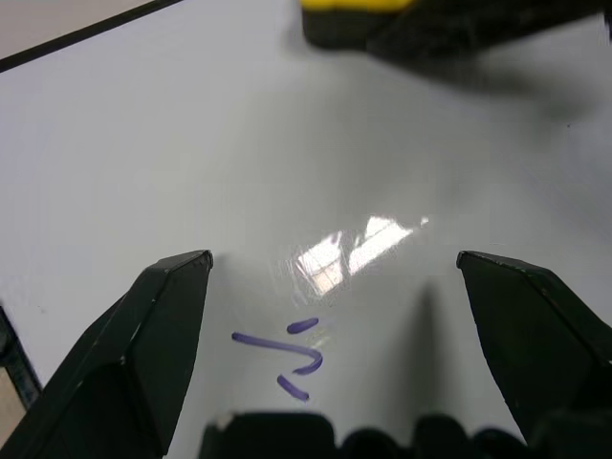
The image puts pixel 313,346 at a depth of 11.1 cm.
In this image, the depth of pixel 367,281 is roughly 11.9 cm.
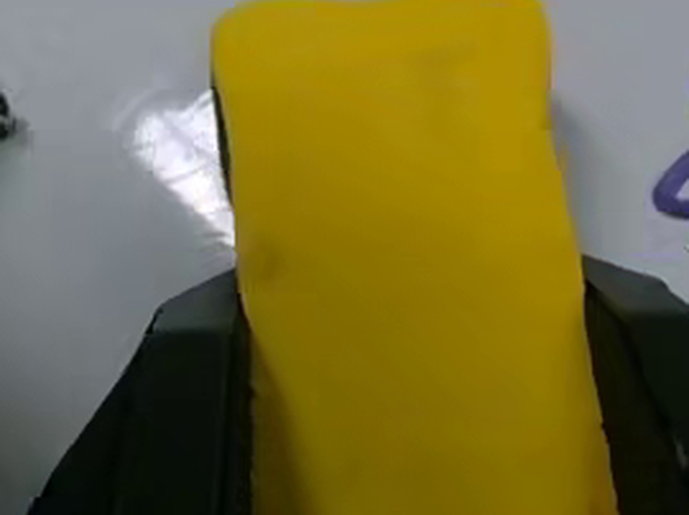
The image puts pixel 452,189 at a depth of 9.3 cm.
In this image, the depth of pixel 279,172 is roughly 9.3 cm.
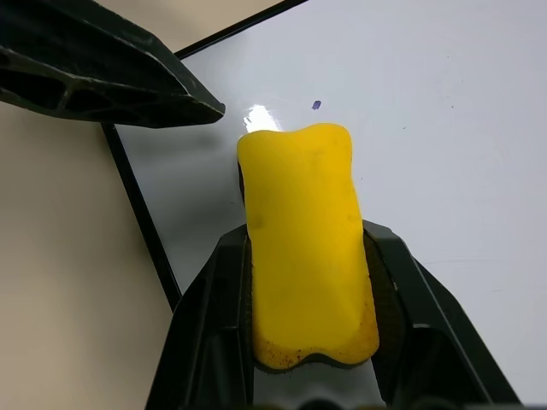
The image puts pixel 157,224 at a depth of 11.0 cm.
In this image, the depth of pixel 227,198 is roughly 11.2 cm.
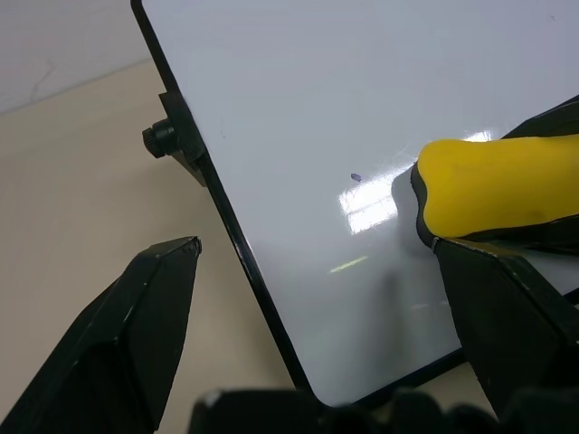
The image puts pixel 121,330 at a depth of 6.1 cm.
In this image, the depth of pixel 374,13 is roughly 15.6 cm.
